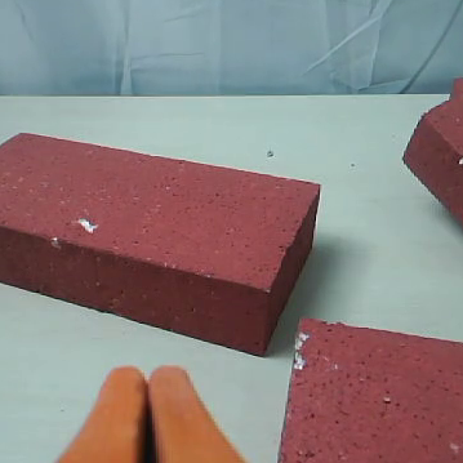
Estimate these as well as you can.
The brick at 177,245 lies ahead of the gripper tips, along the gripper axis, by 10 in.
To center on the brick at 177,245, the arm must translate right.
